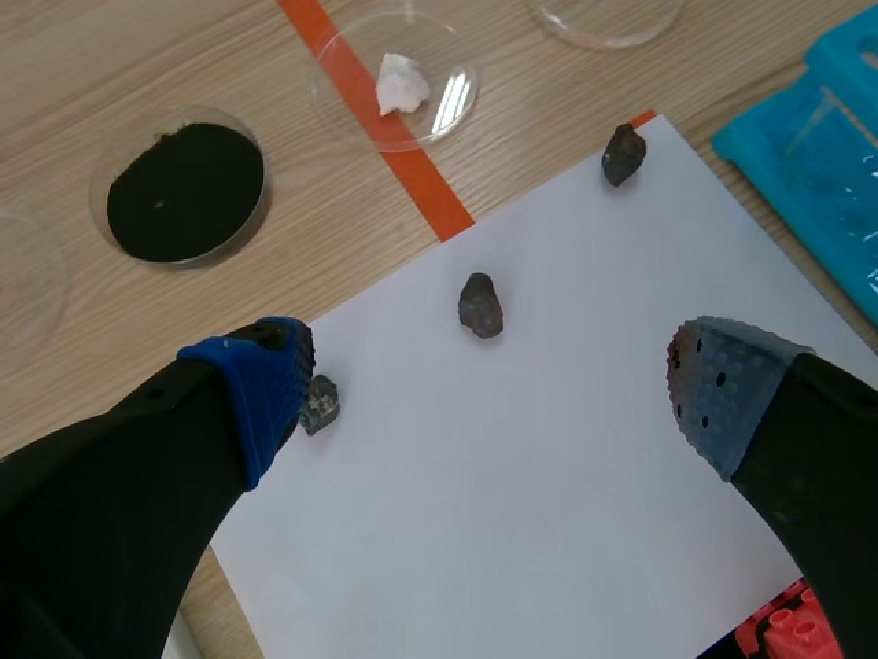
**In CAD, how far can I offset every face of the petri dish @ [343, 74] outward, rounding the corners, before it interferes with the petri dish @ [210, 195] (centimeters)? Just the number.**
3.6

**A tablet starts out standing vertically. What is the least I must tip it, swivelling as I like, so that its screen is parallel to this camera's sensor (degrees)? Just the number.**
74

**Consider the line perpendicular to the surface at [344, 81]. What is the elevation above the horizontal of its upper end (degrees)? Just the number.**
89

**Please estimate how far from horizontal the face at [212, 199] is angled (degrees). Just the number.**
3

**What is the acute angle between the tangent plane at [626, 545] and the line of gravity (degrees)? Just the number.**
90

